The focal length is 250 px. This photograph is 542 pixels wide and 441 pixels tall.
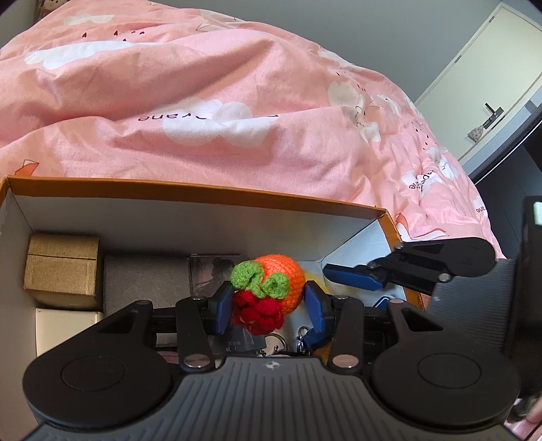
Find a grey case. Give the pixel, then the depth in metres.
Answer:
(146, 282), 0.173 metres

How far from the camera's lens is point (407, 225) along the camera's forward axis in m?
0.385

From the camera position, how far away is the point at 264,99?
1.038 ft

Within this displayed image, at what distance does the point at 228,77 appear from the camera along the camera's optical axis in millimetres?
305

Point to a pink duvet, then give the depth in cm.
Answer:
(237, 102), 29.9 cm

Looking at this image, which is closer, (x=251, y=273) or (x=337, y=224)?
(x=251, y=273)

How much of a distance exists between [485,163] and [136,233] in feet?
7.414

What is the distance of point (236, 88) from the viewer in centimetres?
30.2

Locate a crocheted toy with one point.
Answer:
(271, 288)

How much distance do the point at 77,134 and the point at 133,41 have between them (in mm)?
241

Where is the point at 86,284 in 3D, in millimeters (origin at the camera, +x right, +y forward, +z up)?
(-121, 129, -36)

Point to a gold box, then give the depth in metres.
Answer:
(63, 268), 0.124 metres

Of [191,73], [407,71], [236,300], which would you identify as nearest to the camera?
[236,300]

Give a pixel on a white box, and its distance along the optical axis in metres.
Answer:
[64,326], 0.128 metres

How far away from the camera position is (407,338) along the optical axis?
6.6 centimetres

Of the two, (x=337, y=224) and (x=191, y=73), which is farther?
(x=191, y=73)

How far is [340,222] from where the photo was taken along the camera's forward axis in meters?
0.215

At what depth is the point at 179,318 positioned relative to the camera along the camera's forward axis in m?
0.084

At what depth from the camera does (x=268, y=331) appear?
5.42 inches

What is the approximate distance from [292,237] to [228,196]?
0.088 metres

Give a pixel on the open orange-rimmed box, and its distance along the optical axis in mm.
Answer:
(203, 192), 142 mm

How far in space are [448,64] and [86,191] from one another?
8.896 ft

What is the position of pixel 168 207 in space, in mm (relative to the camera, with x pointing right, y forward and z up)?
(-64, 146, 13)
